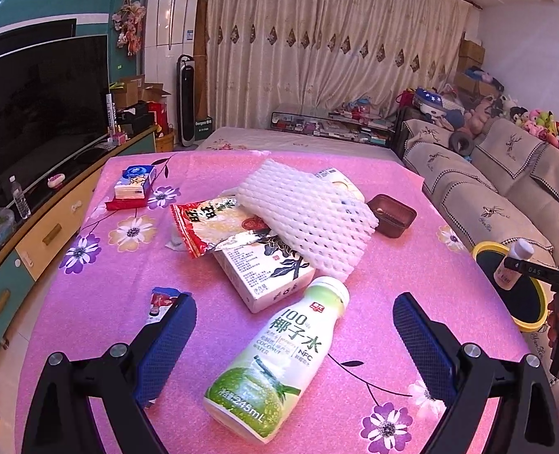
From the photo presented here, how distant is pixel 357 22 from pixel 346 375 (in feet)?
9.785

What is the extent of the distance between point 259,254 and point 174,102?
2478 millimetres

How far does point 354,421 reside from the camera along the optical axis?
15.1 cm

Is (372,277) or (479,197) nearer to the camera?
(372,277)

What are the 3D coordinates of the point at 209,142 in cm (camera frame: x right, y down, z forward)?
(-60.9, -73.0, 206.0)

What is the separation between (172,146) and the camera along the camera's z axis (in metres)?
2.182

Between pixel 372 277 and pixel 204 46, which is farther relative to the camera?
pixel 204 46

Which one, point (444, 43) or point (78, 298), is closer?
point (78, 298)

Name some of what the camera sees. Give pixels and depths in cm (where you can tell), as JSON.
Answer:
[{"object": "bin", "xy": [489, 248], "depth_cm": 41.7}, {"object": "green-and-white coconut water bottle", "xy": [277, 361]}, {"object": "red snack bag", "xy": [208, 221], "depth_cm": 26.2}, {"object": "little bottle", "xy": [508, 277]}, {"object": "white foam fruit net", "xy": [310, 217]}, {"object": "pink flowered desk", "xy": [315, 430], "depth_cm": 14.6}]

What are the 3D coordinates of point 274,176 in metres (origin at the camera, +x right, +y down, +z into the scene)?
(-0.006, -0.054, 0.269)

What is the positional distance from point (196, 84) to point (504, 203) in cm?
284.9

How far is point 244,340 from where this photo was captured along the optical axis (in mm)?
208

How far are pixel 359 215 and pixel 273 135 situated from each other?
2.227 metres

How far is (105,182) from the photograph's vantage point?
391mm

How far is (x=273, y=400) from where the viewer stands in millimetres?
122

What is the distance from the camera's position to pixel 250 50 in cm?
224.2

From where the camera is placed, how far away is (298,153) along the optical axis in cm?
48.1

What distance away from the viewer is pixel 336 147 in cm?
215.6
